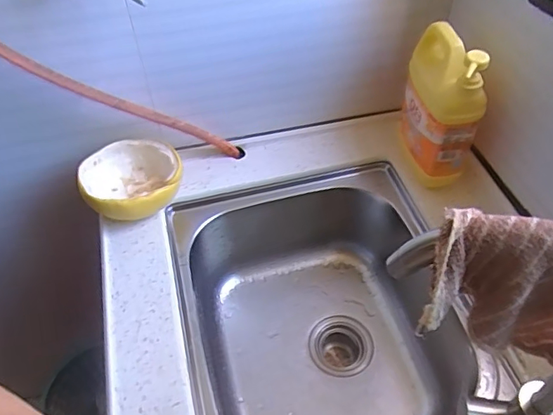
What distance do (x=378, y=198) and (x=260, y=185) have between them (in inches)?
7.59

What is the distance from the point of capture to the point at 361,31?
0.74 m

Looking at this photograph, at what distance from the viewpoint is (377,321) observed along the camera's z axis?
0.84 m

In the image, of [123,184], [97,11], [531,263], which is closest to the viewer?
[531,263]

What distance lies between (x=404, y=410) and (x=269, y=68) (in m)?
0.56

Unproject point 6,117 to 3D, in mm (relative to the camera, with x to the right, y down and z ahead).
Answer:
(-386, -129, 698)

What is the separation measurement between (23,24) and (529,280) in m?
0.62

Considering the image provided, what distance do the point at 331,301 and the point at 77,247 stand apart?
1.646 ft

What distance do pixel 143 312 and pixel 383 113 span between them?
51.6cm

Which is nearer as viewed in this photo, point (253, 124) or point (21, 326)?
point (253, 124)

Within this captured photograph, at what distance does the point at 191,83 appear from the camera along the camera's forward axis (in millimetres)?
740

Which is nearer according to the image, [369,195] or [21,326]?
[369,195]

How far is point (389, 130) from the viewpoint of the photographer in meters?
0.81

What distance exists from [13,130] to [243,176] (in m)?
0.35

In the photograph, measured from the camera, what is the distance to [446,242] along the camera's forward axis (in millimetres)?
315

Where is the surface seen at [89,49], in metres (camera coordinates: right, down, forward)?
(-0.249, -0.211, 0.650)

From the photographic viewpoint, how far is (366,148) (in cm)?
81.2

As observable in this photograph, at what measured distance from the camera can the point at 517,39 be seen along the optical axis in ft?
2.27

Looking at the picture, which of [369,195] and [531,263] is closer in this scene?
[531,263]

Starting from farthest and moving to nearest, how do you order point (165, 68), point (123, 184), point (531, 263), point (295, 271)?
point (295, 271), point (123, 184), point (165, 68), point (531, 263)

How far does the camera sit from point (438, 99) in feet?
2.10

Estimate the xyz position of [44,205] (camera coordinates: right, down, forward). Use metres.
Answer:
(-0.405, -0.003, 0.851)

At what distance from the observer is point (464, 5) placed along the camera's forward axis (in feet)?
2.30
